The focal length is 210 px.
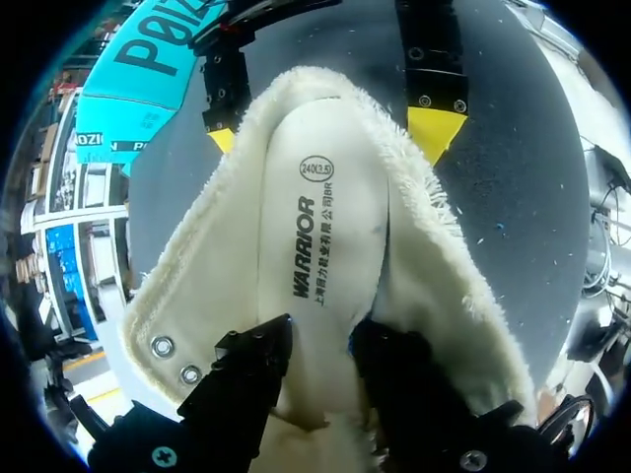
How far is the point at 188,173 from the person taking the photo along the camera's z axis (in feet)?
0.570

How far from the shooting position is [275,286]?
0.335 ft

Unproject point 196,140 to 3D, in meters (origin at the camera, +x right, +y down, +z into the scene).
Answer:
(-0.126, -0.104, 0.164)

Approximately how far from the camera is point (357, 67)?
0.307 feet

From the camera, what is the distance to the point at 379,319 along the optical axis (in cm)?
9.3

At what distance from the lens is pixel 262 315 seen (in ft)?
0.347

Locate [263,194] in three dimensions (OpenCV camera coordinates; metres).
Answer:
(-0.028, -0.023, 0.095)

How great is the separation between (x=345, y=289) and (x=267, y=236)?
4.4cm

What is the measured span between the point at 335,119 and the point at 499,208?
0.090 metres

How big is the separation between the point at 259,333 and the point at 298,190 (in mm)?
66

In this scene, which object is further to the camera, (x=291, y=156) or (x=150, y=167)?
(x=150, y=167)

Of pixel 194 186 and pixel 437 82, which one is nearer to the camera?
pixel 437 82

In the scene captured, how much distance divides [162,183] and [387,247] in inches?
11.06

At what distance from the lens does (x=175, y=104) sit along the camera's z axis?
169 millimetres

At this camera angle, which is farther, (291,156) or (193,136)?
(193,136)

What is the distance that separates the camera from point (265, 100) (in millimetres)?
67

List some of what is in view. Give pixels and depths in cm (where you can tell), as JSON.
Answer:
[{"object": "shoe", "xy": [424, 256]}, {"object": "white insole", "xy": [320, 247], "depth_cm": 9.3}]

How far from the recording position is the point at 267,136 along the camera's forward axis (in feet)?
0.278
